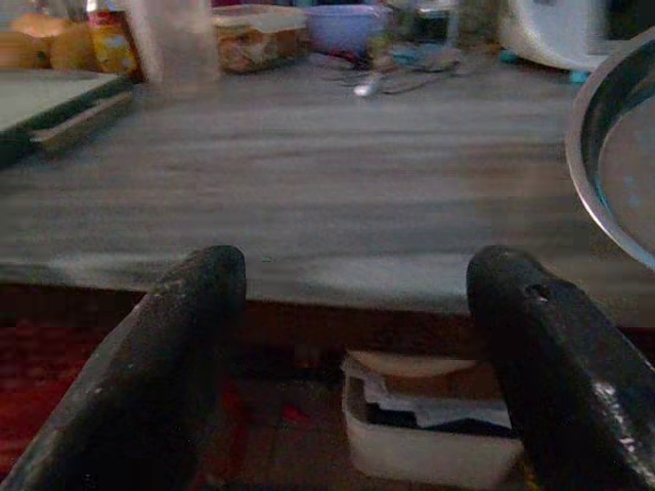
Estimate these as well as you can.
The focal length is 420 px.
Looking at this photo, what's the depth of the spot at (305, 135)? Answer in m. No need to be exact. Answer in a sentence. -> The estimated depth of the spot at (305, 135) from the camera is 0.35 metres.
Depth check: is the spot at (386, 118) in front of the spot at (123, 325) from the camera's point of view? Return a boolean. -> false
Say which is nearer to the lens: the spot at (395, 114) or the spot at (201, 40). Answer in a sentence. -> In this photo, of the spot at (395, 114) and the spot at (201, 40), the one closer to the camera is the spot at (395, 114).
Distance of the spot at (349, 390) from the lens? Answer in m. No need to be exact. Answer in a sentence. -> From the lens, the spot at (349, 390) is about 0.70 metres away.
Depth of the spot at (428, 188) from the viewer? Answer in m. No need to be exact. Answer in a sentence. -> The spot at (428, 188) appears at a camera distance of 0.27 metres.
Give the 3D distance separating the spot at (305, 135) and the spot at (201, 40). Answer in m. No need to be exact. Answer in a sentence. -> Going straight from the spot at (305, 135) to the spot at (201, 40) covers 0.21 metres.
